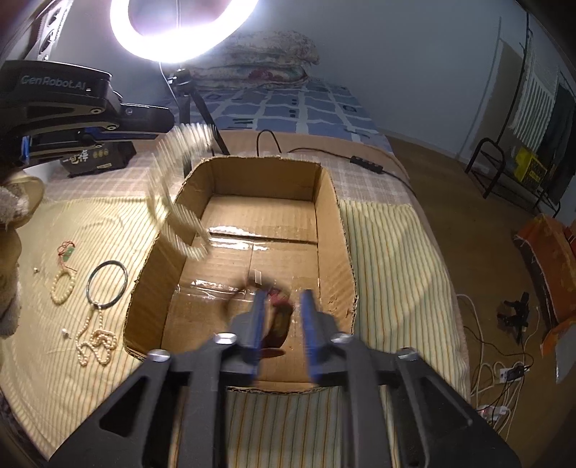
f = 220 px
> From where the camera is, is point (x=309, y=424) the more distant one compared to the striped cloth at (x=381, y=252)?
no
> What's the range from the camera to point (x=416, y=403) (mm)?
around 41 millimetres
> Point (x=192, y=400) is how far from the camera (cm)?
around 4.5 centimetres
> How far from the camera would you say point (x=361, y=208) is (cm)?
around 32.0 centimetres
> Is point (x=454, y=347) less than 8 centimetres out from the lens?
no
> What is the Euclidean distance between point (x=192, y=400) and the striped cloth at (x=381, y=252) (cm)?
around 27.1 centimetres
